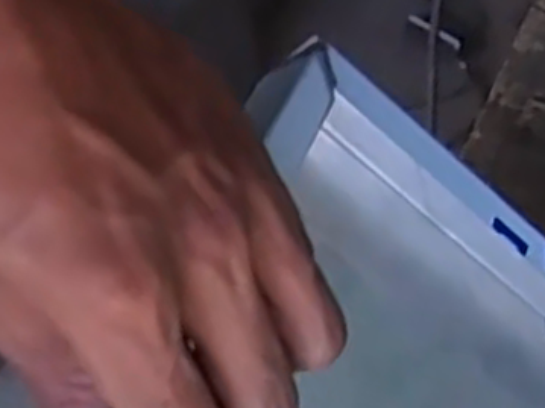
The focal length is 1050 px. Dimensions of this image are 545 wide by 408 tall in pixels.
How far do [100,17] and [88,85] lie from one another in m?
0.021

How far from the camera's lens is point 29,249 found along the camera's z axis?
8.89 inches

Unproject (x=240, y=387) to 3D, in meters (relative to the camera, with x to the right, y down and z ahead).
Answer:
(-0.007, 0.044, 0.254)

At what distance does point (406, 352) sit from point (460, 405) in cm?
3.2

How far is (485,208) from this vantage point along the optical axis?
0.408 metres

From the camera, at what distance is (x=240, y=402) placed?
10.02 inches

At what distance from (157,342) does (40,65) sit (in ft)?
0.219

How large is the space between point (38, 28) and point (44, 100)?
18 mm

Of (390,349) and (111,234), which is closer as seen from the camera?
(111,234)

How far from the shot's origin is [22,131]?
23.2 centimetres

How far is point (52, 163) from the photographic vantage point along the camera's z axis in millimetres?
230

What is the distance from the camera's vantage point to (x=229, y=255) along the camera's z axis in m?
0.245

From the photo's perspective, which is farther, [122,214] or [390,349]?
[390,349]

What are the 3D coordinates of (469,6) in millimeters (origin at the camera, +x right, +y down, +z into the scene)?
(409, -409, 2125)

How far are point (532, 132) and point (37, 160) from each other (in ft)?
1.645

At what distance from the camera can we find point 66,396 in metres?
0.256

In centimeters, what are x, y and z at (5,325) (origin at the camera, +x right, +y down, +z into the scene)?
(-6.1, 2.8, 24.8)

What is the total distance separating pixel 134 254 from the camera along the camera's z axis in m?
0.229

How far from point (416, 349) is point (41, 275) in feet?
0.702

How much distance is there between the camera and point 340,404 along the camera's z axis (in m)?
0.371
